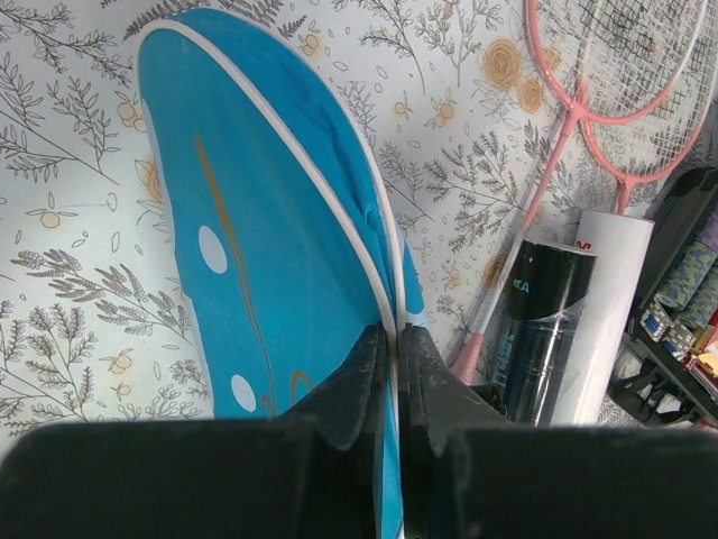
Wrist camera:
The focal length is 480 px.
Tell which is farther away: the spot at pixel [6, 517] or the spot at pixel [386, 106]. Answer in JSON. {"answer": "spot at pixel [386, 106]"}
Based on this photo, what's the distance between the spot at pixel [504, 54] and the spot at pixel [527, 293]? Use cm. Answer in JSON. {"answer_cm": 20.2}
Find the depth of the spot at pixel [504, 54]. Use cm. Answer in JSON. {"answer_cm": 38.9}
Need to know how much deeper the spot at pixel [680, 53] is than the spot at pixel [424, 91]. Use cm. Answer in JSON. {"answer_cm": 8.4}
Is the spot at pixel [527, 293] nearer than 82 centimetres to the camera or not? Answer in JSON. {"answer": true}
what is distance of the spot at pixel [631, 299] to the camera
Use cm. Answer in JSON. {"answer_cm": 43.6}
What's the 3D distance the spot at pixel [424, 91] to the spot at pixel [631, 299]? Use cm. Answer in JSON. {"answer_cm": 27.4}
